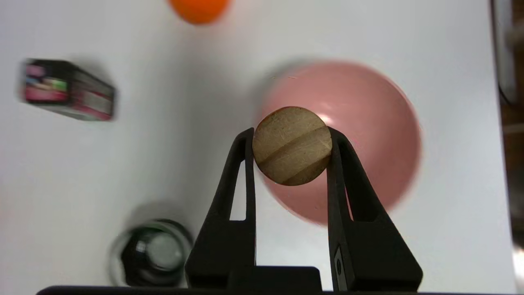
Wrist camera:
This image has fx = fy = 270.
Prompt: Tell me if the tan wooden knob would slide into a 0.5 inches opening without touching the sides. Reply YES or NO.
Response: NO.

